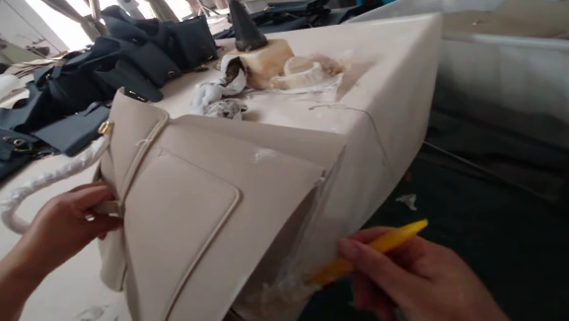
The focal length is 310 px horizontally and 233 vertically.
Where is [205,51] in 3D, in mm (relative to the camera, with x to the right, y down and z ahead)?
(-242, -452, 904)

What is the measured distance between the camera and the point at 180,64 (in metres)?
0.963

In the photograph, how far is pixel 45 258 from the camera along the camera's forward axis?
283 millimetres

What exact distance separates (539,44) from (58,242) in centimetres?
91.1

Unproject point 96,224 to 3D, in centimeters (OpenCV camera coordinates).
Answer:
(-19.1, 8.7, 32.5)

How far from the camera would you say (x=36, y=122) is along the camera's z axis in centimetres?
82.4

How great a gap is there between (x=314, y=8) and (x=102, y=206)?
1.338 meters

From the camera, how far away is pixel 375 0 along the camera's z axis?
8.189 ft

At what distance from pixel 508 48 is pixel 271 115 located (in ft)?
1.851

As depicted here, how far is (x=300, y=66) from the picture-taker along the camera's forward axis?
599 millimetres

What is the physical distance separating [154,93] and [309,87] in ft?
1.611

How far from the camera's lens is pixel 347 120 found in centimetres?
50.3

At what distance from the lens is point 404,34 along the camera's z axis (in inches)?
26.66

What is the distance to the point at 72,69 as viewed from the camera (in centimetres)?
77.5

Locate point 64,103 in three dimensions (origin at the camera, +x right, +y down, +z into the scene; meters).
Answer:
(-0.681, -0.215, 0.853)

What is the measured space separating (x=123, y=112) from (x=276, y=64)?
381 millimetres

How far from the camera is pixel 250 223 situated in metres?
0.244
